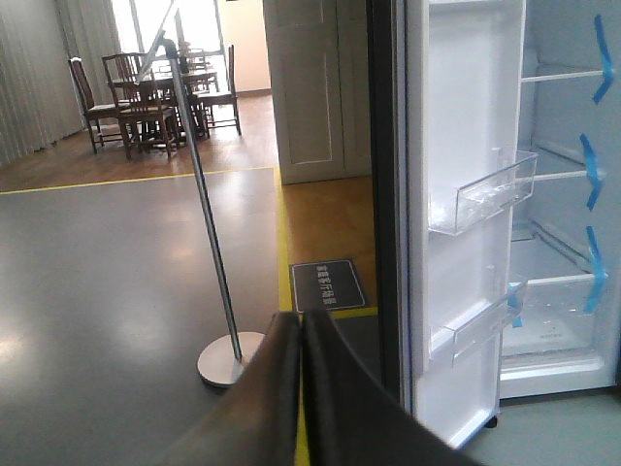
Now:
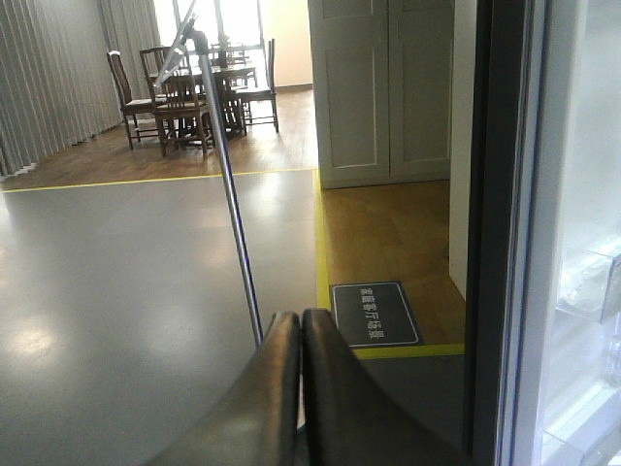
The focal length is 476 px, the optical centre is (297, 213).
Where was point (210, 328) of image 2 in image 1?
[181, 305]
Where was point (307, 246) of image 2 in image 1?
[268, 233]
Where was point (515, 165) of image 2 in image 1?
[395, 130]
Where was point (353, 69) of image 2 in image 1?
[307, 73]
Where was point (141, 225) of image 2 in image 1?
[110, 222]
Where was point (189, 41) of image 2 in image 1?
[160, 47]
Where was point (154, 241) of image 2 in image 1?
[124, 235]
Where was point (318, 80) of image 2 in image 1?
[275, 84]
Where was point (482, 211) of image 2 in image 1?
[379, 165]
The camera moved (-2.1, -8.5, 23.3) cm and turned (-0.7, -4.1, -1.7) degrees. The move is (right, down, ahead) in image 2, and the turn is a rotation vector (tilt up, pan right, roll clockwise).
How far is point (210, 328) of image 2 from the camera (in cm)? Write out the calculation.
Match in image 1: (181, 305)
Lens distortion: small
Without the rotation = (181, 305) rotated by (0.7, 4.1, 1.7) degrees = (214, 295)
Disparity in y = 295 - 328 = -33 px
Pixels from centre = 295 - 213 = 82 px
Depth = (focal length * move down - pixels from centre * move ahead) / disparity = (476 * (-8.5) - 82 * 23.3) / (-33) = (-4046 - 1910.6) / (-33) = -5956.6 / (-33) = 180.5 cm
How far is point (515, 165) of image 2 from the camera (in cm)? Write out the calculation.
Match in image 1: (395, 130)
Lens distortion: small
Without the rotation = (395, 130) rotated by (0.7, 4.1, 1.7) degrees = (434, 126)
Disparity in x = 434 - 515 = -81 px
Pixels from centre = 434 - 297 = 137 px
Depth = (focal length * move right - pixels from centre * move ahead) / disparity = (476 * (-2.1) - 137 * 23.3) / (-81) = (-999.6 - 3192.1) / (-81) = -4191.7 / (-81) = 51.7 cm
